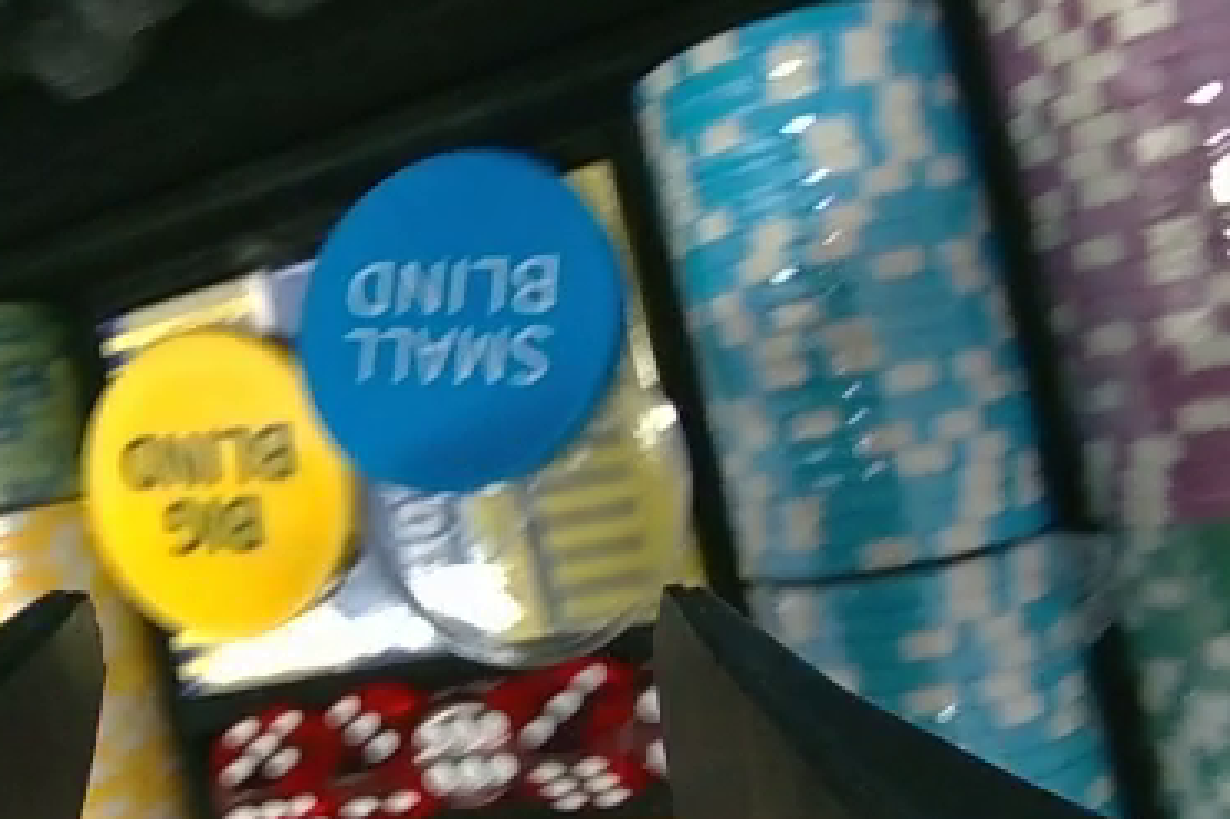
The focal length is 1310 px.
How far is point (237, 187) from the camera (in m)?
0.191
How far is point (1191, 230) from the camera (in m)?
0.141
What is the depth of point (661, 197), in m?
0.176
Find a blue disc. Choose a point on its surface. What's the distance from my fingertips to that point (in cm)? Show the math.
Where the fingertips would meet: pixel (376, 623), depth ~ 14.9 cm
Blue disc: pixel (462, 336), depth ~ 18.4 cm
Ahead = object depth - fingertip depth = 18.4 - 14.9 = 3.5 cm
Right of the fingertips ~ 1.1 cm
Down from the fingertips ~ -3.6 cm
Straight-line distance = sqrt(ahead**2 + right**2 + down**2) = sqrt(3.5**2 + 1.1**2 + (-3.6)**2) = 5.1 cm
